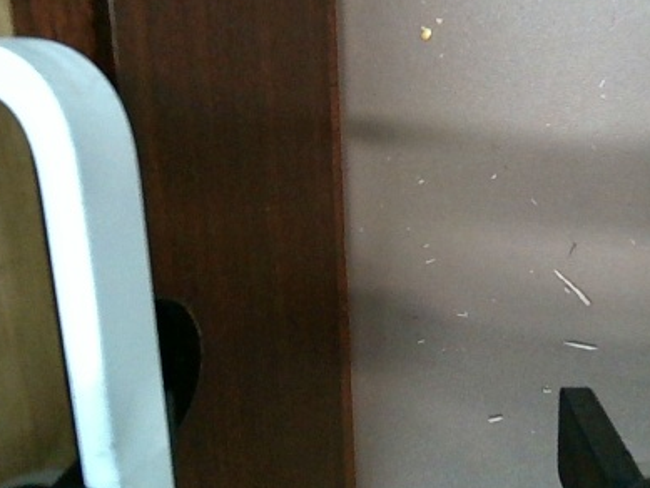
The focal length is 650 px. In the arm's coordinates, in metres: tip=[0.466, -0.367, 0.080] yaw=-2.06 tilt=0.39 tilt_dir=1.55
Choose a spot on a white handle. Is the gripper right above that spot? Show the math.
White handle: pixel (67, 111)
Going straight down, the gripper lands at: (465, 272)
Gap right in the picture ≈ -0.016 m
Gap up in the picture ≈ 0.088 m
Picture right, in the arm's axes = (cos(yaw), sin(yaw)) = (cos(-2.06), sin(-2.06)) = (-0.470, -0.883)
Picture up, in the arm's axes = (-sin(yaw), cos(yaw)) = (0.883, -0.470)
Move = gap right * picture right + gap up * picture up = -0.016 * (-0.470, -0.883) + 0.088 * (0.883, -0.470) = (0.085, -0.027) m
Target = tip + move = (0.466, -0.367) + (0.085, -0.027) = (0.551, -0.394) m
Distance to move = sqrt(0.085^2 + (-0.027)^2) = 0.089 m
Lined up (within 0.02 m)? 0.089 >= 0.02, so no
